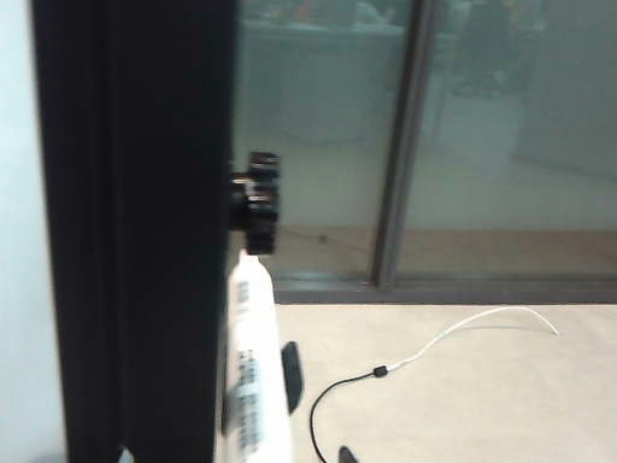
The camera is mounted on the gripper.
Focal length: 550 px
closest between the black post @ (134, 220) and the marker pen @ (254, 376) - the black post
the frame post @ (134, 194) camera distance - 0.100 meters
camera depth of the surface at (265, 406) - 0.122 meters
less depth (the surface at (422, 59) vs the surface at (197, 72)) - the surface at (197, 72)
